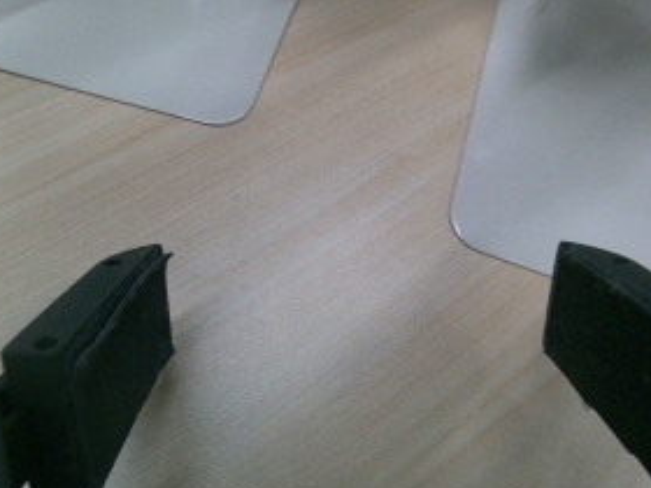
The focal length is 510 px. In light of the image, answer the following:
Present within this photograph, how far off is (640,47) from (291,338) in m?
0.162

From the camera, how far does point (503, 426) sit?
0.112 metres

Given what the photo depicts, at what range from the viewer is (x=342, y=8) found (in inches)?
6.66

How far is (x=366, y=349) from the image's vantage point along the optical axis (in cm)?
11.6

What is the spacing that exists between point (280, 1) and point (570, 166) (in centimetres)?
10.6

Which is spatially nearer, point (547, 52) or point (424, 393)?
point (424, 393)

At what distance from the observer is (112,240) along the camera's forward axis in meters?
0.120

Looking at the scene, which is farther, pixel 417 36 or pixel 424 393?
pixel 417 36

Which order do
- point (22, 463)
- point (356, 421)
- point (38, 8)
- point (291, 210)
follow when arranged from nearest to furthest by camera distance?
point (22, 463) < point (356, 421) < point (291, 210) < point (38, 8)

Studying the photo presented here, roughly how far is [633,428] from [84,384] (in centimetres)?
7.6

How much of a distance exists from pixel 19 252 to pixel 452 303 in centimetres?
10.3

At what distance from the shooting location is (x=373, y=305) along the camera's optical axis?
4.75 inches

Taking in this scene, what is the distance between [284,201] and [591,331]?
3.01 inches

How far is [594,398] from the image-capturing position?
0.083 metres

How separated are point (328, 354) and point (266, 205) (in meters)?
0.041

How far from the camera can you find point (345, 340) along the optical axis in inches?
4.57

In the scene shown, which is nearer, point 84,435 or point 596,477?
point 84,435

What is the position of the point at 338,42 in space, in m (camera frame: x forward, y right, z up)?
(0.161, 0.004, 0.064)

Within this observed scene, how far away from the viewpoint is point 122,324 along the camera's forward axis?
0.072 metres

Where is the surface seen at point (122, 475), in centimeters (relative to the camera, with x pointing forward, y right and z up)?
(9.7, -4.0, -4.5)

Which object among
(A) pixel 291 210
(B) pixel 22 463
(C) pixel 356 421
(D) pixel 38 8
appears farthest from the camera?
(D) pixel 38 8

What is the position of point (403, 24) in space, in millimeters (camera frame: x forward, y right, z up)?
(169, 26, 74)

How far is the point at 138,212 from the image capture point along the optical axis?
124 millimetres
